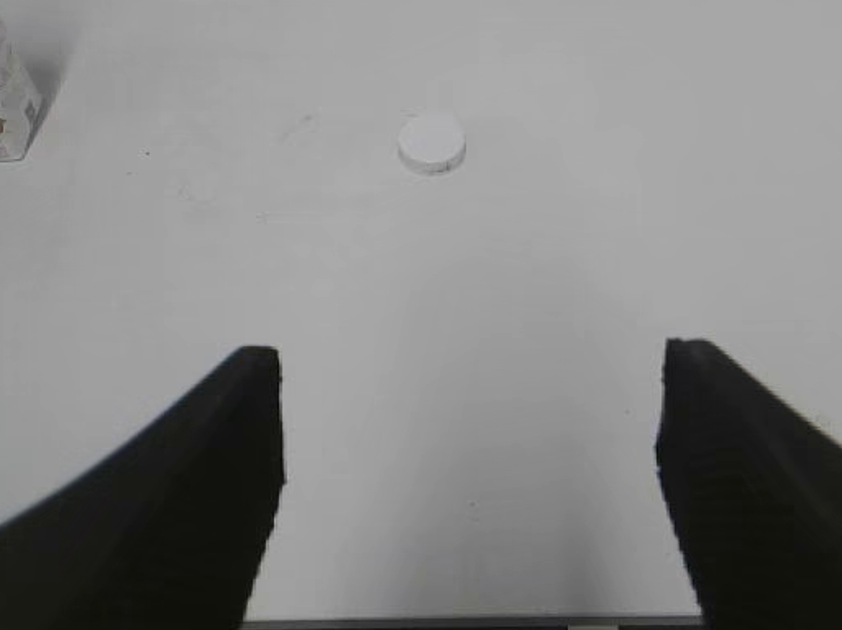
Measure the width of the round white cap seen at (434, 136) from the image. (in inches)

1.5 in

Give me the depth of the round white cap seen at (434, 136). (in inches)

18.6 in

